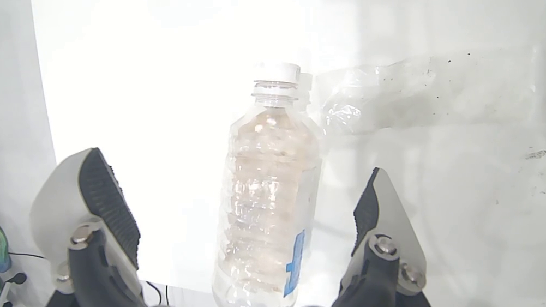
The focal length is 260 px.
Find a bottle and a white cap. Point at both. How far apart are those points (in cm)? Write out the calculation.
Bottle: at (273, 148), depth ≈ 19.6 cm
White cap: at (283, 72), depth ≈ 17.9 cm
Offset in the image plane ≈ 5.2 cm
Depth offset = 19.6 − 17.9 = 1.7 cm
Straight-line distance = √(offset in the image plane² + depth offset²) = √(5.2² + 1.7²) = 5.5 cm
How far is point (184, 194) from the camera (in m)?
0.247
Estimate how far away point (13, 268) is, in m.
1.420
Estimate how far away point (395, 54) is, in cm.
17.4
